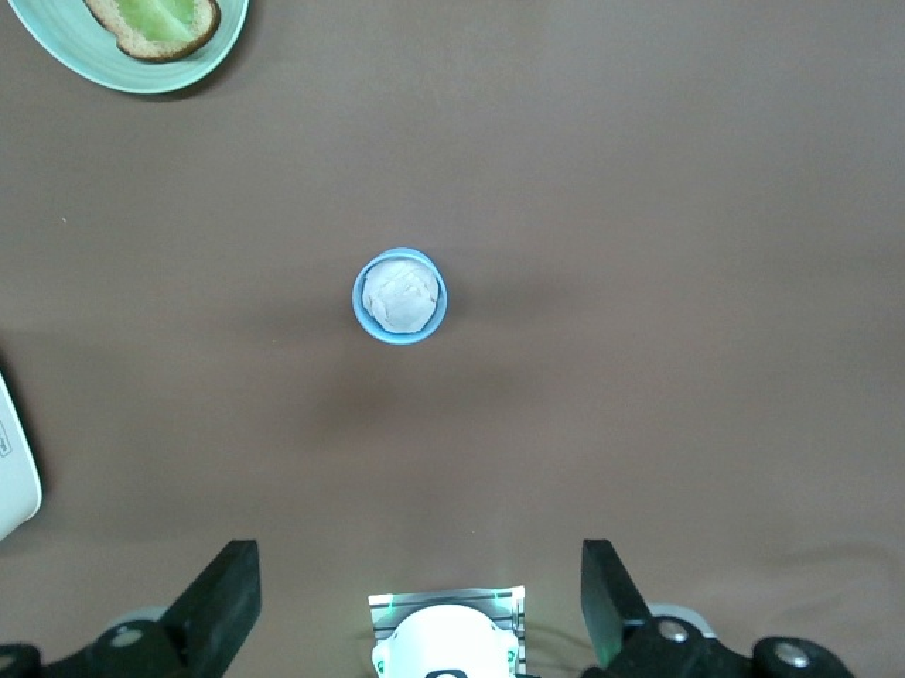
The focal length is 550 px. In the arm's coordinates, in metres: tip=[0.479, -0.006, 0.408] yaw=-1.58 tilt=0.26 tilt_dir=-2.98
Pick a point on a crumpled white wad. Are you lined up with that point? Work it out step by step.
Crumpled white wad: at (399, 298)
Going straight down, the gripper lands at: (426, 282)
Offset right in the image ≈ -0.025 m
Offset up in the image ≈ -0.014 m
Image right, in the arm's axes = (cos(yaw), sin(yaw)) = (cos(-1.58), sin(-1.58)) = (-0.009, -1.000)
Image up, in the arm's axes = (-sin(yaw), cos(yaw)) = (1.000, -0.009)
Move = offset right × image right + offset up × image up = -0.025 × (-0.009, -1.000) + (-0.014) × (1.000, -0.009) = (-0.014, 0.025) m
Goal = tip + move = (0.479, -0.006) + (-0.014, 0.025) = (0.465, 0.019) m
Distance to move = √((-0.014)² + 0.025²) = 0.029 m
Lined up (within 0.02 m)? 0.029 ≥ 0.02, so no
